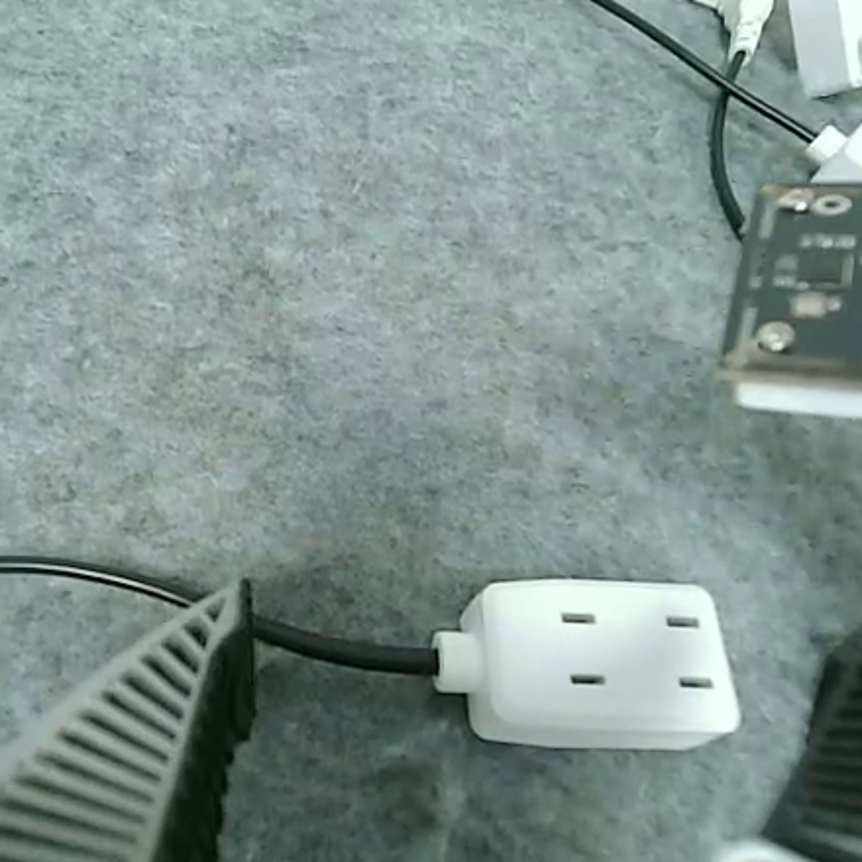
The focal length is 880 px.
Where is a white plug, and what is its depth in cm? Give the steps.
Location: (560, 664)
Opposite edges: (440, 661), (726, 667)
Size in pixels = √((726 − 440)² + (667 − 661)²) = 286 px
Actual size ≈ 5.6 cm
Depth = focal length × actual size ÷ size in pixels = 880 × 5.6 ÷ 286 = 17.2 cm
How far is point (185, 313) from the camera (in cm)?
21.2
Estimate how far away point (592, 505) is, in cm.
20.8
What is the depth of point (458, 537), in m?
0.197
